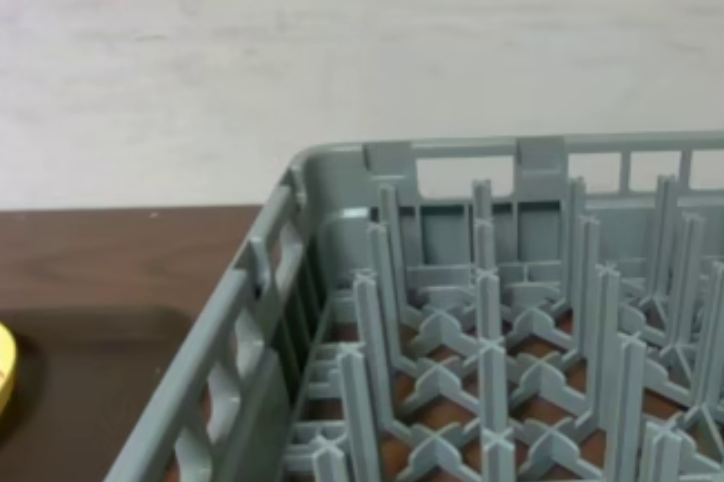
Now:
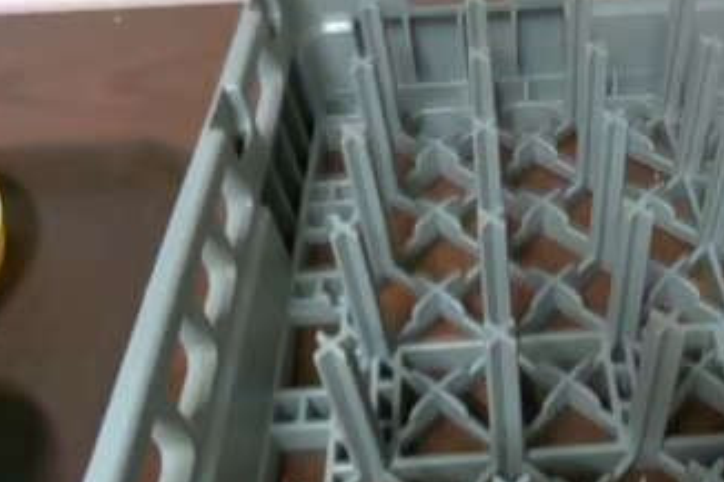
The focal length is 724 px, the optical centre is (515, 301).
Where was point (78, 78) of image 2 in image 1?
[110, 260]
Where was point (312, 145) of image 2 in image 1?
[322, 314]
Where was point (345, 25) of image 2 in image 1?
[362, 211]
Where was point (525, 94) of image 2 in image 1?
[524, 277]
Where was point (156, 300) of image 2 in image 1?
[162, 403]
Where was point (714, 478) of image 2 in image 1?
out of view
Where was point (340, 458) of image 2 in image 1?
out of view
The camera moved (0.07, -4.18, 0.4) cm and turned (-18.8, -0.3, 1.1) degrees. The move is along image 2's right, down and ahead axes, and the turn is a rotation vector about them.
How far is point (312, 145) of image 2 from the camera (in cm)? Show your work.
Match in image 1: (322, 314)
Lens distortion: small
With the camera's turn undone = (322, 314) rotated by (18.8, 0.3, -1.1) degrees = (315, 73)
Parallax in y = 73 - 145 = -72 px
Pixels from centre = 73 - 301 = -228 px
Depth = (focal length × move down - pixels from centre × move ahead) / parallax = (724 × (-4.18) - (-228) × 0.4) / (-72) = (-3026.32 - (-91.2)) / (-72) = -2935.12 / (-72) = 40.8 cm
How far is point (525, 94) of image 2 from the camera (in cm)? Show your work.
Match in image 1: (524, 277)
Lens distortion: small
With the camera's turn undone = (524, 277) rotated by (18.8, 0.3, -1.1) degrees = (526, 27)
Parallax in y = 27 - 94 = -67 px
Pixels from centre = 27 - 301 = -274 px
Depth = (focal length × move down - pixels from centre × move ahead) / parallax = (724 × (-4.18) - (-274) × 0.4) / (-67) = (-3026.32 - (-109.6)) / (-67) = -2916.72 / (-67) = 43.5 cm
